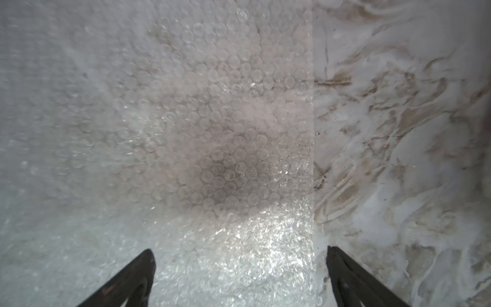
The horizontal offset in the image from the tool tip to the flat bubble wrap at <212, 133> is 3 centimeters left.
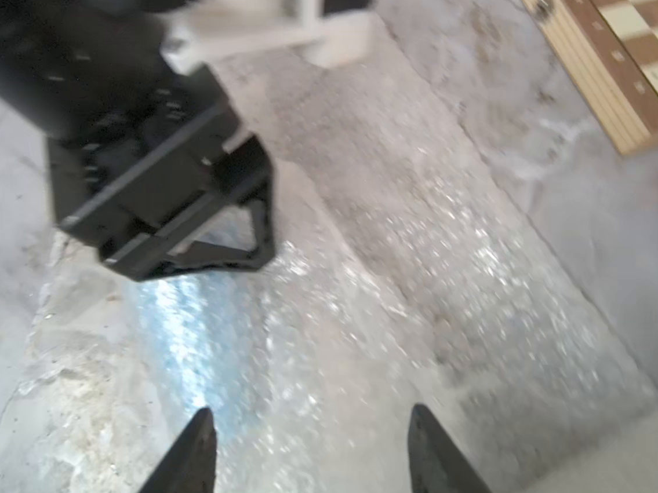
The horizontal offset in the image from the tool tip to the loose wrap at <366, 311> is 3 centimeters right.
